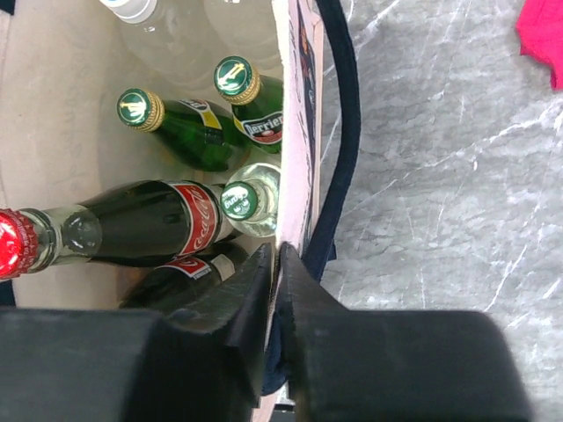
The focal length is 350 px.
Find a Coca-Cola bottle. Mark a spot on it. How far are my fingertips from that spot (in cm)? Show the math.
Where the fingertips would meet: at (276, 251), depth ≈ 14.9 cm
Coca-Cola bottle: at (145, 223), depth ≈ 21.1 cm
Ahead = object depth - fingertip depth = 21.1 - 14.9 = 6.2 cm
Right of the fingertips ≈ -8.3 cm
Down from the fingertips ≈ -0.9 cm
Straight-line distance = √(ahead² + right² + down²) = √(6.2² + (-8.3)² + (-0.9)²) = 10.4 cm
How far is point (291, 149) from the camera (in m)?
0.141
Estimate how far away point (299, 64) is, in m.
0.151
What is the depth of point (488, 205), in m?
0.365
